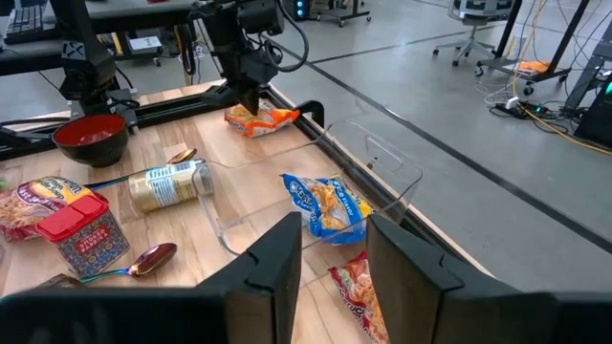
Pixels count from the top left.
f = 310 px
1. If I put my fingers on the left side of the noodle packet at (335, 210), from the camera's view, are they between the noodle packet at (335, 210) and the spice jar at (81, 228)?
Yes
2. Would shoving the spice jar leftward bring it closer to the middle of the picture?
No
